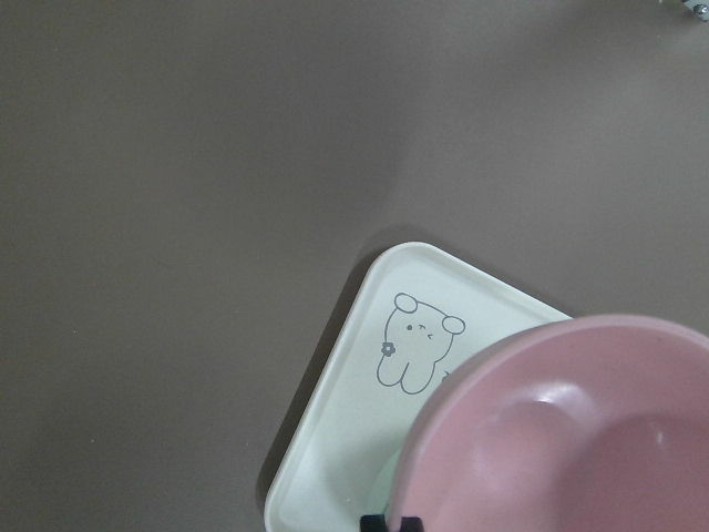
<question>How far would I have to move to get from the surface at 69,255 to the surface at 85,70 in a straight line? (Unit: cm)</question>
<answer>10.0 cm.</answer>
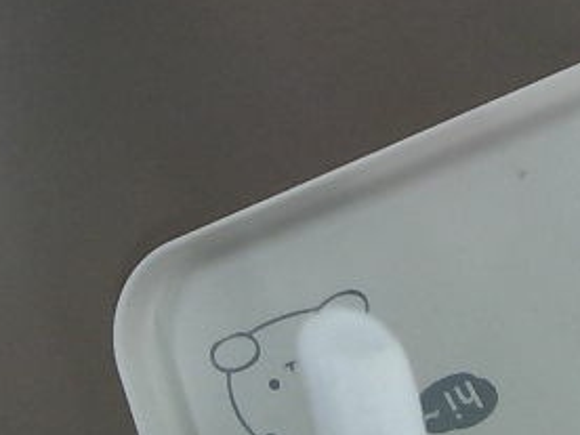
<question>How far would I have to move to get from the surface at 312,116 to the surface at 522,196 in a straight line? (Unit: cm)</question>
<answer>7.4 cm.</answer>
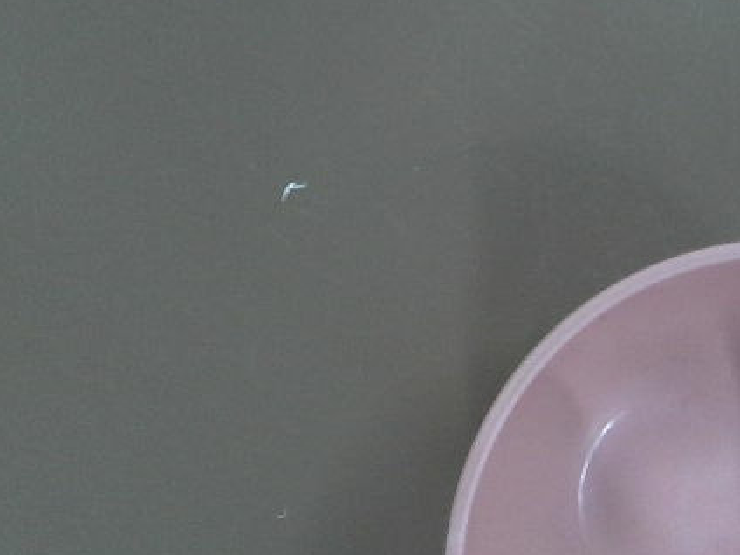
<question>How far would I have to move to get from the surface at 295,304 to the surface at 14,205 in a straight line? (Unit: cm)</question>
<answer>7.7 cm.</answer>
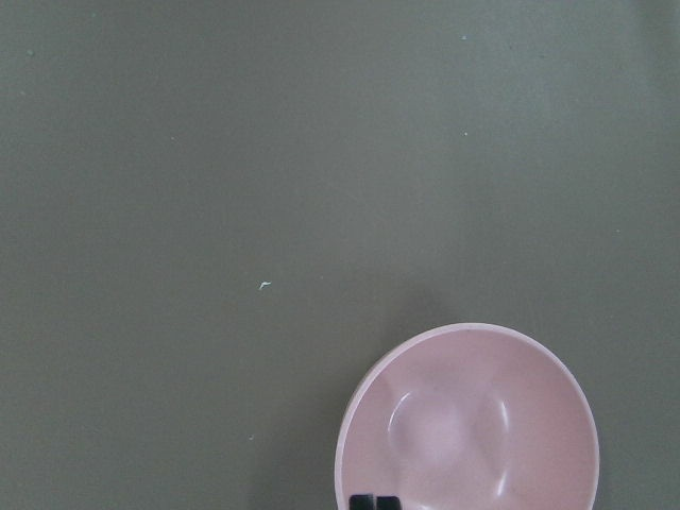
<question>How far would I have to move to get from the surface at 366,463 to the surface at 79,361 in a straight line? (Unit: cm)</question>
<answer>16.2 cm.</answer>
